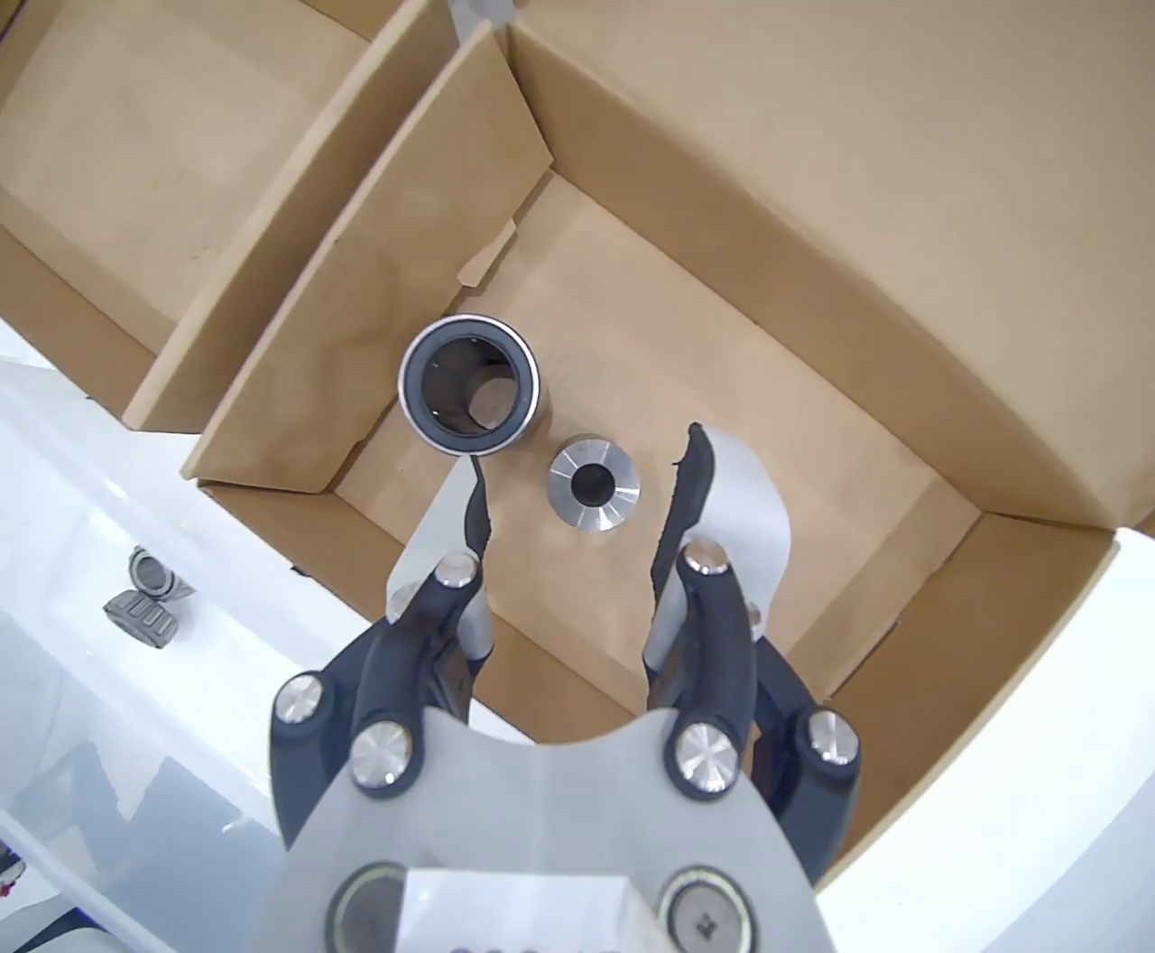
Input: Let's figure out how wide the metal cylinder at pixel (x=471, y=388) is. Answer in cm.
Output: Around 5.0 cm
